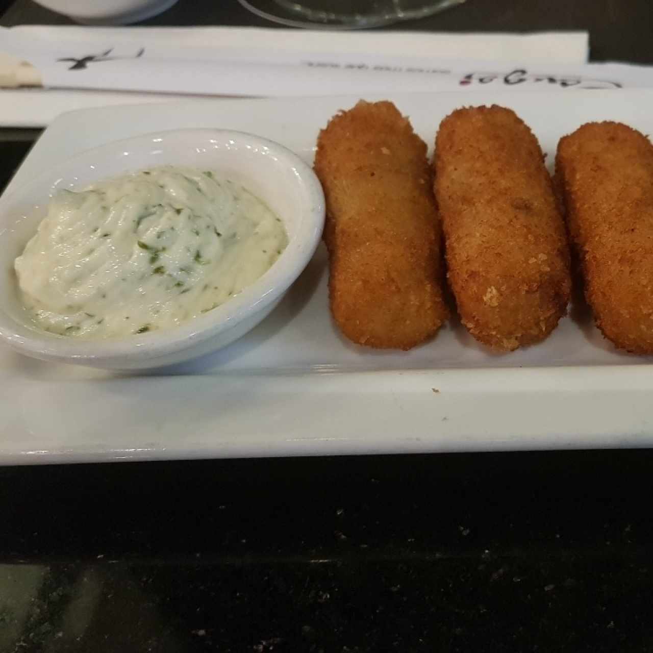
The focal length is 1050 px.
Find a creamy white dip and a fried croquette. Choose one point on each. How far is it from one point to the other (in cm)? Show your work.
Creamy white dip: pixel (146, 252), depth ~ 26.6 cm
Fried croquette: pixel (381, 228), depth ~ 29.1 cm
Difference in the image plane ~ 6.2 cm
Depth difference = 29.1 - 26.6 = 2.5 cm
Straight-line distance = sqrt(difference in the image plane**2 + depth difference**2) = sqrt(6.2**2 + 2.5**2) = 6.7 cm
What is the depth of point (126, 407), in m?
0.259
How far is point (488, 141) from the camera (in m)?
0.304
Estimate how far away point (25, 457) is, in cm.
25.1
